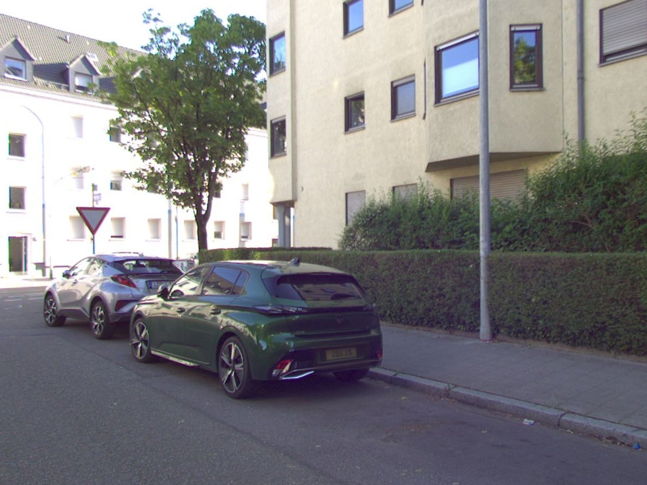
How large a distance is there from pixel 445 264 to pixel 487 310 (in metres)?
1.04

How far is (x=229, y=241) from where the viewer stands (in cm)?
4247

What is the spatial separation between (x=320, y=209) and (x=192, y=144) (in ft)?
19.3

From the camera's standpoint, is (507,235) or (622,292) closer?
(622,292)

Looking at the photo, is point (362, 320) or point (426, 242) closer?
point (362, 320)

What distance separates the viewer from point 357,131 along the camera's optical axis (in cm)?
1533

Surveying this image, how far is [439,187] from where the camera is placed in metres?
13.0

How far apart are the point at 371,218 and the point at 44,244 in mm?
27425

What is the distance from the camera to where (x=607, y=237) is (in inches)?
309

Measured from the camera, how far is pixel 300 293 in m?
5.56

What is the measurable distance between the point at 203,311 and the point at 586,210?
5.71 metres

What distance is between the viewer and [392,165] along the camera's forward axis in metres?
14.2

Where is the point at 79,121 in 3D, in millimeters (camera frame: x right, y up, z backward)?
(-15351, 7420, -35206)

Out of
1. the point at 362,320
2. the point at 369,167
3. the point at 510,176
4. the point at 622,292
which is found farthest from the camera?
the point at 369,167

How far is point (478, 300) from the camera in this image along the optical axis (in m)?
8.32

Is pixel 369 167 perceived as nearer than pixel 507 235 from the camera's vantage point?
No

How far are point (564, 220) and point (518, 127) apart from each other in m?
2.98

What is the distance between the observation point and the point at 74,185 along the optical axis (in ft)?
115

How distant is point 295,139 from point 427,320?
32.7 ft

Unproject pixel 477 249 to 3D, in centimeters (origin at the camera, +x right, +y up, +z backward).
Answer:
(275, -12, -960)

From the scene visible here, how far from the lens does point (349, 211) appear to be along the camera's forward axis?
1568 centimetres

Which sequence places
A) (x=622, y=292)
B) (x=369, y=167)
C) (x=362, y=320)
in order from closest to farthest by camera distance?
(x=362, y=320), (x=622, y=292), (x=369, y=167)

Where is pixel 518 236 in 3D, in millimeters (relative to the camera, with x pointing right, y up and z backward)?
(3294, 95, -9040)
